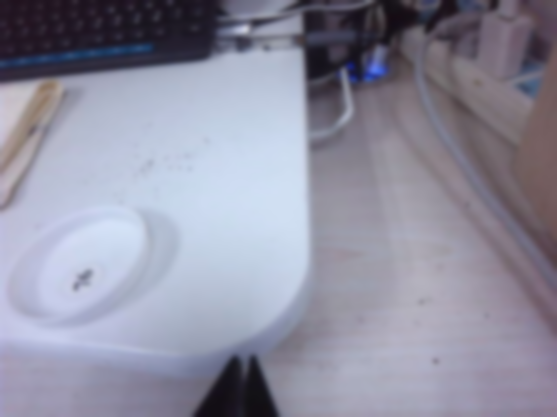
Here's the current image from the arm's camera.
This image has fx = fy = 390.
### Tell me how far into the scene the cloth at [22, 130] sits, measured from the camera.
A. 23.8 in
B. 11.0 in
B

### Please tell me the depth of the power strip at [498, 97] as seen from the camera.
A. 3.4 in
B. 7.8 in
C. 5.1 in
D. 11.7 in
D

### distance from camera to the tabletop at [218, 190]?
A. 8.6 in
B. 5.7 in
A

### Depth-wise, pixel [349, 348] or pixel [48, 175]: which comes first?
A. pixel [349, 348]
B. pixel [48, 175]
A

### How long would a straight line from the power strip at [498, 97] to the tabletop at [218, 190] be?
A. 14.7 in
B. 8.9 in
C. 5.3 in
B

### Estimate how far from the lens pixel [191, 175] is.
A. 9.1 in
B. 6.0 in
A

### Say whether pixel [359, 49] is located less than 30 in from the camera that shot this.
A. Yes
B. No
A

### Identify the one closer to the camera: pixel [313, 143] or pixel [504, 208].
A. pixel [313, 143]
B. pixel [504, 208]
B

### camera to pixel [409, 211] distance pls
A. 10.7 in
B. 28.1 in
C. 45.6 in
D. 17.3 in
A

